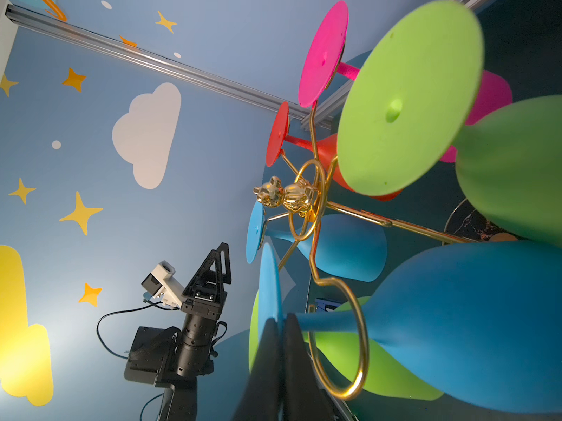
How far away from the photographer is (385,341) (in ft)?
0.389

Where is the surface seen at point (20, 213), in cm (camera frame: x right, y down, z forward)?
(-67.5, 0.6, 59.9)

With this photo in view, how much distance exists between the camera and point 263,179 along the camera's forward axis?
808mm

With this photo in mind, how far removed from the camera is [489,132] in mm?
123

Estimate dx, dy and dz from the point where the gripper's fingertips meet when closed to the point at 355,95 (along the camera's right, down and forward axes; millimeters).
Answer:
(46, -105, 35)

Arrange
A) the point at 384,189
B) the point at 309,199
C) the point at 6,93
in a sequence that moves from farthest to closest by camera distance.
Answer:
the point at 6,93
the point at 309,199
the point at 384,189

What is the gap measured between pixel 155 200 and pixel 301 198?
64.2 cm

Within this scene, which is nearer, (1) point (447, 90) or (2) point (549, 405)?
(1) point (447, 90)

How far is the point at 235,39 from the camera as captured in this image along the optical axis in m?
0.552

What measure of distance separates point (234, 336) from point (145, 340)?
43.8 cm

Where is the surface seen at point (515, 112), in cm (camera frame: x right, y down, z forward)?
(11.8, -4.6, 11.9)

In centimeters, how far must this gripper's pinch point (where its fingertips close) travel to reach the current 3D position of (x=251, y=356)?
16.1

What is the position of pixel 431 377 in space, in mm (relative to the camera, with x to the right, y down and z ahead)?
(66, 69, 112)

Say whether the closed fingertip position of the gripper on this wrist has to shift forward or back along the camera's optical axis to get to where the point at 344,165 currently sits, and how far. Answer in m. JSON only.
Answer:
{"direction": "forward", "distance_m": 0.029}

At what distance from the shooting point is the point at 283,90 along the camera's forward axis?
0.737 metres

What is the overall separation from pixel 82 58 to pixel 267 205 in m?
0.806

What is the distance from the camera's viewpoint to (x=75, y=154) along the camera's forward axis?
0.632 m

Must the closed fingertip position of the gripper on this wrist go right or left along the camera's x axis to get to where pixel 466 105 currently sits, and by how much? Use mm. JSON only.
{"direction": "right", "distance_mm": 61}

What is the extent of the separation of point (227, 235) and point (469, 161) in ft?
2.316

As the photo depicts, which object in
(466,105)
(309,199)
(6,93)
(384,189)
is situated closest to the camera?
(466,105)

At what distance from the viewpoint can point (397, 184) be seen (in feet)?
0.310

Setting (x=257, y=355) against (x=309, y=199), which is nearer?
(x=257, y=355)

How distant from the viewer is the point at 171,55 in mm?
659

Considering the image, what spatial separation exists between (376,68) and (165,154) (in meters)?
0.719

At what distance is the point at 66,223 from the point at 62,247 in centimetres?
6.2

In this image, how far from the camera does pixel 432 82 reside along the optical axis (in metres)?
0.086

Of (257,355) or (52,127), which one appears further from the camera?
(52,127)
